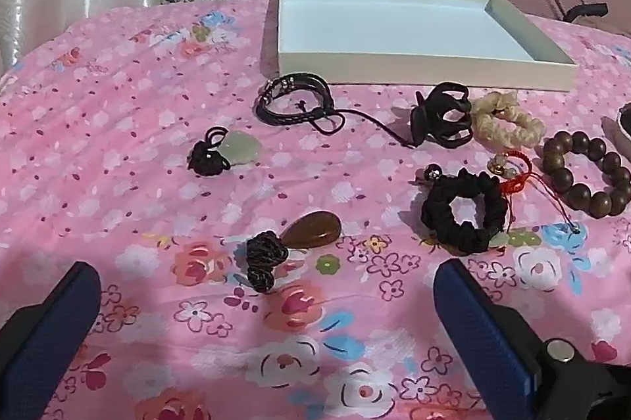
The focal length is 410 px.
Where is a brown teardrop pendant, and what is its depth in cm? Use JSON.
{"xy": [321, 227], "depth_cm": 23.7}
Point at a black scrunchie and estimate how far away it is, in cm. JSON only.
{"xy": [467, 238], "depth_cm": 20.9}
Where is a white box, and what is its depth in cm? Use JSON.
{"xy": [347, 31], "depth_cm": 46.2}
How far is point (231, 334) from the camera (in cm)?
18.8
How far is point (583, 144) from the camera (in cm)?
26.8
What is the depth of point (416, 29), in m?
0.464
